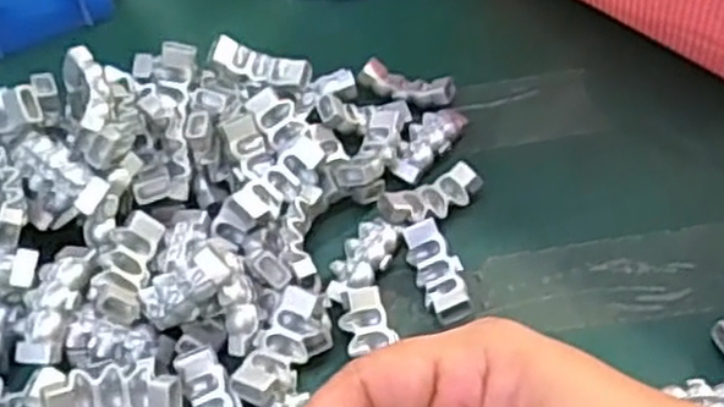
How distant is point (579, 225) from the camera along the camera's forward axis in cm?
39.0

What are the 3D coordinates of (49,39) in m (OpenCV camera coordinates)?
(-0.163, -0.086, 0.463)

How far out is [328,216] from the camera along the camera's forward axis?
1.276 feet

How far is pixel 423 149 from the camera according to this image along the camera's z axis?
0.399m

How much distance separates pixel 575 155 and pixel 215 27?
21.3cm

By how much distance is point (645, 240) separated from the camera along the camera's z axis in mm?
382

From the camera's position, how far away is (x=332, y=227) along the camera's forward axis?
15.25 inches

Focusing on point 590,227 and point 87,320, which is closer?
point 87,320

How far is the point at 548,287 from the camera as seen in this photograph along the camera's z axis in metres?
0.368

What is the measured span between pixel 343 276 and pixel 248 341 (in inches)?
2.00

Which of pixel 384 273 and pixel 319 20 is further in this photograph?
pixel 319 20

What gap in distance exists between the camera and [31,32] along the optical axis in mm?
455

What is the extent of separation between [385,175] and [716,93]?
17.9 centimetres

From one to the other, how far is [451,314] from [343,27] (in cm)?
20.4

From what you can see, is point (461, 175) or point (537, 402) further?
point (461, 175)

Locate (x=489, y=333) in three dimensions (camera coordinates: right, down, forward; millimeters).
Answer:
(36, 36, 237)

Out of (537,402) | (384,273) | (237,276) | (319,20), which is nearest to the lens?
(537,402)

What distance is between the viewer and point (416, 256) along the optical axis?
371mm

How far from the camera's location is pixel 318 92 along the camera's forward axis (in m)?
0.408

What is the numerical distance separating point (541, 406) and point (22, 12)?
1.139 feet

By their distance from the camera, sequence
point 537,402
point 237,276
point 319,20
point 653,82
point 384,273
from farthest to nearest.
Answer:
point 319,20 > point 653,82 > point 384,273 > point 237,276 > point 537,402

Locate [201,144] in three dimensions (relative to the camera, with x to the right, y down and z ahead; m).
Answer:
(-0.069, -0.025, 0.376)

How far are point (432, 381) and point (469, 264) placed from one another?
14.8 cm
